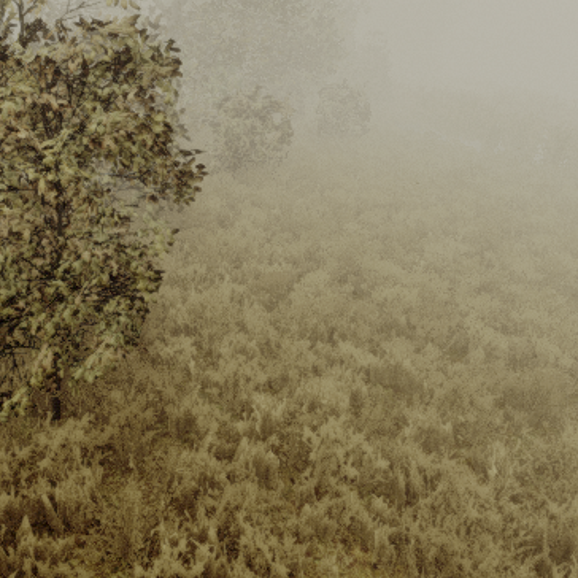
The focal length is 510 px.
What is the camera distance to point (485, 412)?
6.12 meters

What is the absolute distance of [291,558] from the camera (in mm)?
4128

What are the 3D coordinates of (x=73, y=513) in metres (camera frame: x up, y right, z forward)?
(-1.71, -1.68, 4.02)

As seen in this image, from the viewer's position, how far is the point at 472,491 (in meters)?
4.64

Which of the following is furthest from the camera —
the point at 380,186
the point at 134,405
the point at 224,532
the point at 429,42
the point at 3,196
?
the point at 429,42

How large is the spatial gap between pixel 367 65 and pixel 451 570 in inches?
1199

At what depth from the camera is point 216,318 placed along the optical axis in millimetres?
6457

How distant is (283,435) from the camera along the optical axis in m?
5.31

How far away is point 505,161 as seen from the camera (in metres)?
18.0

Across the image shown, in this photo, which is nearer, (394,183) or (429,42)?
(394,183)

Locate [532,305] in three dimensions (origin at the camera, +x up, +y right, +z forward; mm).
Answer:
(-138, 3222, 7672)

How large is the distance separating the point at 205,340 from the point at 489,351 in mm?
3657

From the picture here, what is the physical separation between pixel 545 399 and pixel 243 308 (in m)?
3.40

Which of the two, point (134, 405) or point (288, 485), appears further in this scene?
point (288, 485)

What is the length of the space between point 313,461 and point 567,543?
1981mm

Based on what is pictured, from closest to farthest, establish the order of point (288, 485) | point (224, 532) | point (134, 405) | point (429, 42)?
point (224, 532), point (134, 405), point (288, 485), point (429, 42)

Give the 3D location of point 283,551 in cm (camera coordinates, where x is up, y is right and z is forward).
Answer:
(-184, -9, 404)

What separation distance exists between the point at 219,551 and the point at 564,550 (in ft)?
8.93

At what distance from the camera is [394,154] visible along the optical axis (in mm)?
17124

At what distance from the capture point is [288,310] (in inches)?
270

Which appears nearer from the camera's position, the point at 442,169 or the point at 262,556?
the point at 262,556

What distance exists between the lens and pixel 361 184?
42.1 ft

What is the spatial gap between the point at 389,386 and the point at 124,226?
3.64 metres
